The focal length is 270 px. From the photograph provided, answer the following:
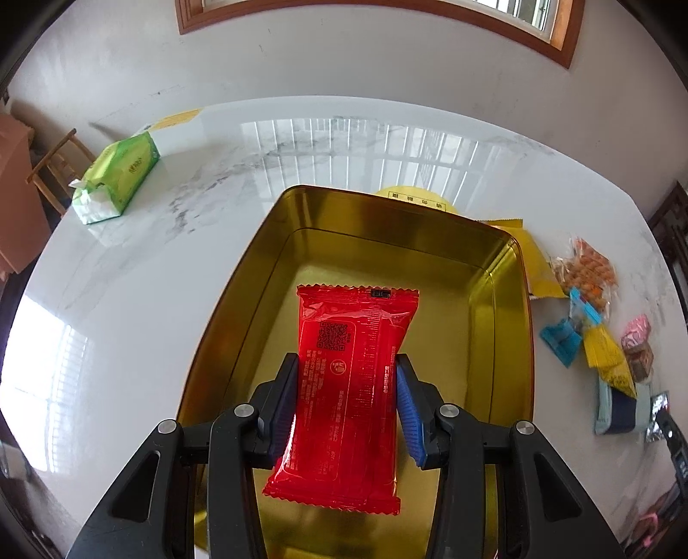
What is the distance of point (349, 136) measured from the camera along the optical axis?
0.309 metres

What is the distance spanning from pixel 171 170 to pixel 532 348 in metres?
0.430

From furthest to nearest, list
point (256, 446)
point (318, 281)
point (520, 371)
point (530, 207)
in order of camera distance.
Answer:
1. point (530, 207)
2. point (318, 281)
3. point (520, 371)
4. point (256, 446)

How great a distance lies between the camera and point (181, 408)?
104 millimetres

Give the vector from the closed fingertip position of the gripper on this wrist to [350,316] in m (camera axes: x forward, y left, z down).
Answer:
(-0.007, -0.003, -0.023)

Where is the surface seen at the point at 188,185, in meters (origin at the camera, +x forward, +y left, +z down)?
(0.260, 0.188, -0.127)

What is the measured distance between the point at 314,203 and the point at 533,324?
0.671ft

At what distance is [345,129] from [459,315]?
29.0 centimetres

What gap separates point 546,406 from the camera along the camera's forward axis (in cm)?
14.9

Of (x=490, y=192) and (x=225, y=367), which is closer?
(x=225, y=367)

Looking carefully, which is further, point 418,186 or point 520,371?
point 418,186

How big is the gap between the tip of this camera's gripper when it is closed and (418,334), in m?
0.072

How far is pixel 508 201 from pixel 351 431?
30.3 cm

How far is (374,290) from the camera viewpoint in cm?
12.8

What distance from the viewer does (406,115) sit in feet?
1.171

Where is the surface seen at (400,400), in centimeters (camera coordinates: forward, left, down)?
(9.7, -2.2, 4.3)

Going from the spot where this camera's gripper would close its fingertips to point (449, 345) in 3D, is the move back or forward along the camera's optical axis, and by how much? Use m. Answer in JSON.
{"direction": "forward", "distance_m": 0.046}

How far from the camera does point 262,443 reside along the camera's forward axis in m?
0.066

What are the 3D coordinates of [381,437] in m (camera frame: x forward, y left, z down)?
(0.095, -0.015, 0.059)

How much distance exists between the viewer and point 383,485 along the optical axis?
0.083 m

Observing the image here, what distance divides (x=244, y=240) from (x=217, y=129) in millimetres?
273

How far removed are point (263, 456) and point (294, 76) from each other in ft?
3.604

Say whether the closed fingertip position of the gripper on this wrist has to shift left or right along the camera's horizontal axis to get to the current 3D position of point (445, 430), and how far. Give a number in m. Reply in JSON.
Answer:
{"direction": "right", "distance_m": 0.031}

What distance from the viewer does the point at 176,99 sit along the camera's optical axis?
29.30 inches

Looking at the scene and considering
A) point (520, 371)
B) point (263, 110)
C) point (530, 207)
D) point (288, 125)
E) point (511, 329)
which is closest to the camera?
point (520, 371)

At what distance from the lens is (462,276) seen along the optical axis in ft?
0.658

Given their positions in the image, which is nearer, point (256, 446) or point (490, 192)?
point (256, 446)
